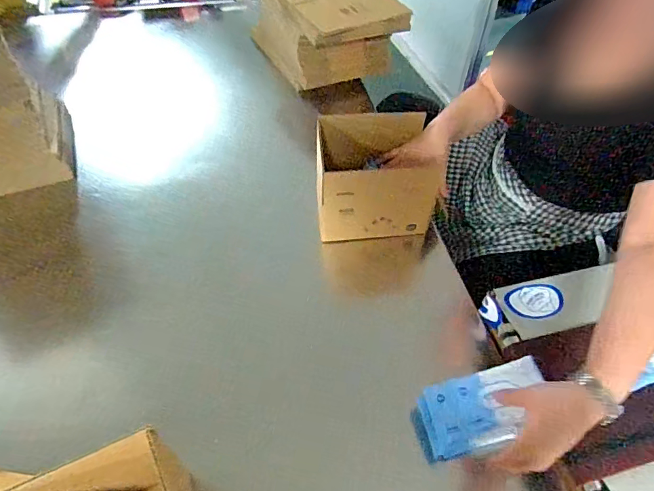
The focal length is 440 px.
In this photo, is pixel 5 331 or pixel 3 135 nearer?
pixel 3 135

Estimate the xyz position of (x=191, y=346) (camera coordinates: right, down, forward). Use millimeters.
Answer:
(-457, 341, 1505)

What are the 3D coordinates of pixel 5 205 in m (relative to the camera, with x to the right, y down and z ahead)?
(-0.794, -0.098, 1.121)

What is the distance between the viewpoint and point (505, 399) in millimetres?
602

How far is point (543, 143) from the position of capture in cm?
104.8

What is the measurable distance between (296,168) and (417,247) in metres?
1.01

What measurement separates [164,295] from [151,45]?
1.21 m

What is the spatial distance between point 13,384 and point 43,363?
0.08 meters

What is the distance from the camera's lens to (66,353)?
1301 mm

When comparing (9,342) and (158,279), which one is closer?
(9,342)

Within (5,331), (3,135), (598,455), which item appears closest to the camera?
(598,455)

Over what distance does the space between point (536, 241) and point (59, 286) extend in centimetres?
126.8

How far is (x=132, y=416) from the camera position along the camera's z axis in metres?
1.38

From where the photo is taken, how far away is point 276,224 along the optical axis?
1895mm

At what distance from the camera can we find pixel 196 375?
1514 millimetres

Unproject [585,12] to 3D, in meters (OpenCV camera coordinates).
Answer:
(0.532, -0.479, 0.880)

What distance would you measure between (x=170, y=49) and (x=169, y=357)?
141.6 centimetres

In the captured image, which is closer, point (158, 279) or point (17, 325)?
point (17, 325)

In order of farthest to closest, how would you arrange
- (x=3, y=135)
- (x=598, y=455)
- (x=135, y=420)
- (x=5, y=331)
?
(x=135, y=420)
(x=5, y=331)
(x=3, y=135)
(x=598, y=455)

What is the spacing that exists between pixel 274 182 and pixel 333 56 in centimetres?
73.7

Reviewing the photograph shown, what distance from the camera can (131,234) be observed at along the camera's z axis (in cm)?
132.8

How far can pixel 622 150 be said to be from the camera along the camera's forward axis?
3.123 feet

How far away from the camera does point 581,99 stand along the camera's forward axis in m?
0.96
